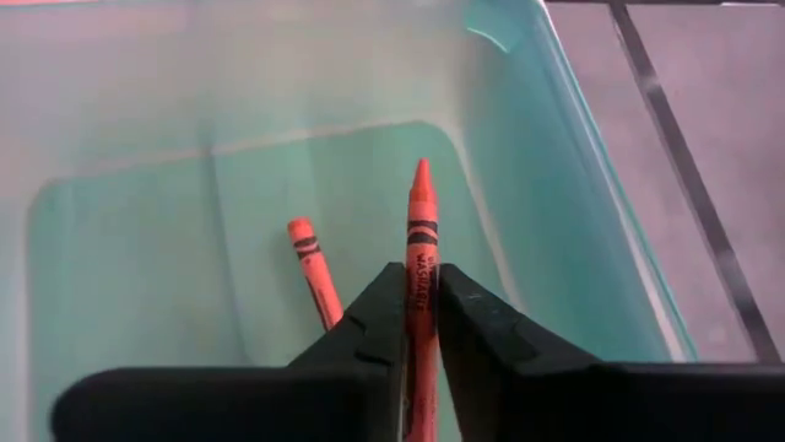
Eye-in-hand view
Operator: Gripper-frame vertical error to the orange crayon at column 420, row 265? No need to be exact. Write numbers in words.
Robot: up ten millimetres
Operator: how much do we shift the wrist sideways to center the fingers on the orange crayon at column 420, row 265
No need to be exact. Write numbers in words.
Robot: left three millimetres
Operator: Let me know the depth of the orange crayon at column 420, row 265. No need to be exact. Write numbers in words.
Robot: ninety-seven millimetres
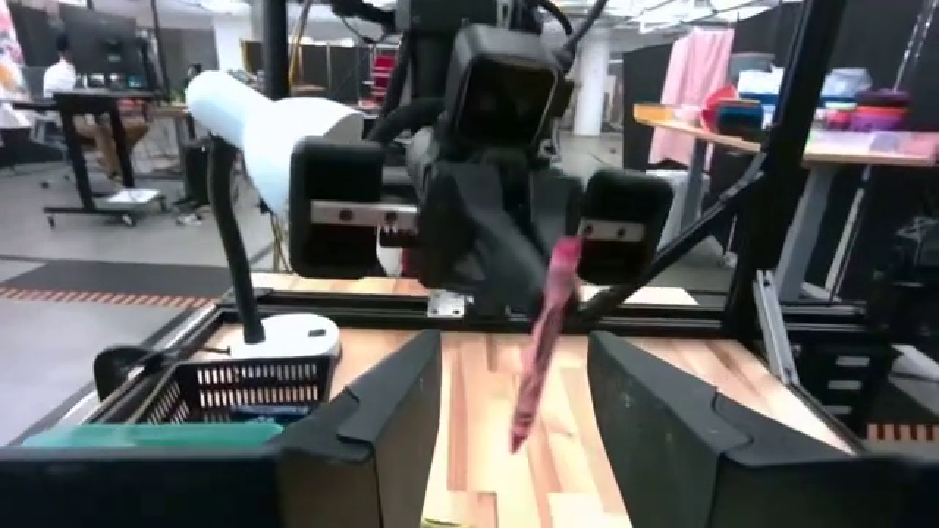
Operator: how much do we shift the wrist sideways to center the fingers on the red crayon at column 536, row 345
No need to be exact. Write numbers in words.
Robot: right twelve millimetres
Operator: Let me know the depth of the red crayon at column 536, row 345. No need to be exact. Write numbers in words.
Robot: one hundred sixty-nine millimetres
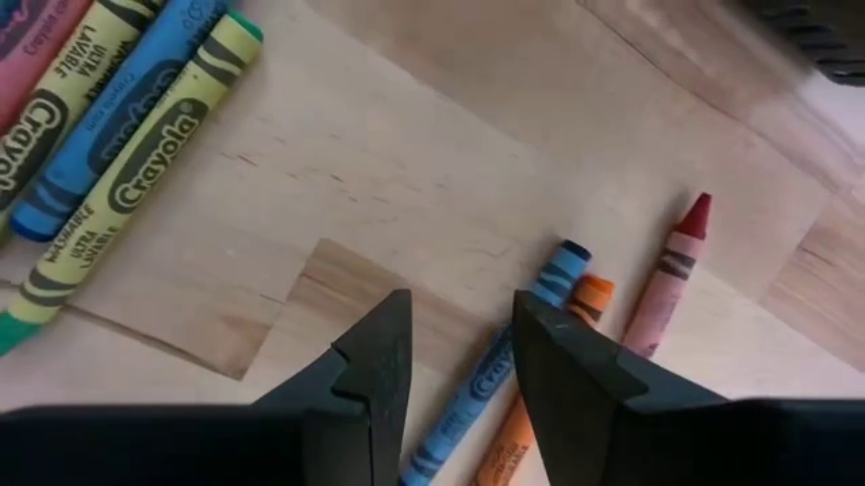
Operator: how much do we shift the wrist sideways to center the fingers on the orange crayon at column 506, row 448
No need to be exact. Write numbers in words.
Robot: right eleven millimetres
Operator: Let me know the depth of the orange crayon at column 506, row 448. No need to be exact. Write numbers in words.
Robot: one hundred twenty-two millimetres
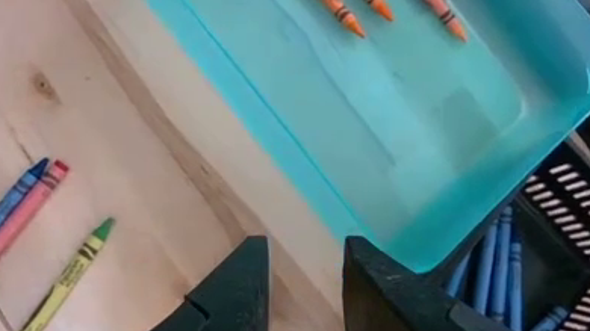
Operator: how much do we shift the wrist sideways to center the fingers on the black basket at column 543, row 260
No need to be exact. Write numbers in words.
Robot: right one hundred sixty-six millimetres
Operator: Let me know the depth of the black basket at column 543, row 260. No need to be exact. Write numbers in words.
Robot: three hundred fourteen millimetres
